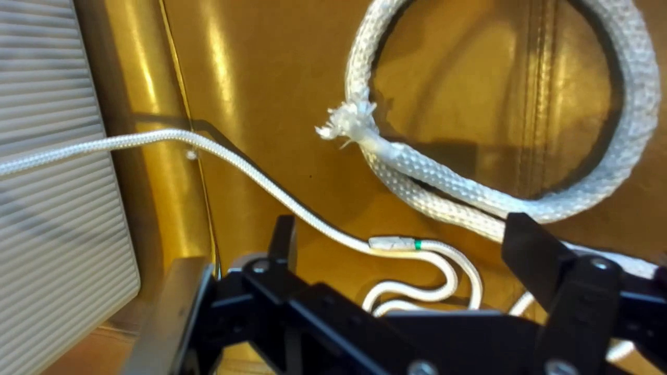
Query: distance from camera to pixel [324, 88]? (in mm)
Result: 235 millimetres
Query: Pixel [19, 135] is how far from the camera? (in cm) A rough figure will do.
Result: 22 centimetres
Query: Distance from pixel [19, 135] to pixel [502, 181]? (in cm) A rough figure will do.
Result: 28 centimetres
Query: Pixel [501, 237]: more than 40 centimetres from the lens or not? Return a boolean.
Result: false
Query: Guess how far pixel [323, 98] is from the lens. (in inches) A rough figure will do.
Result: 9 inches
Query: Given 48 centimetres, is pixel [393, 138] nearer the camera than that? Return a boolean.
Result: true
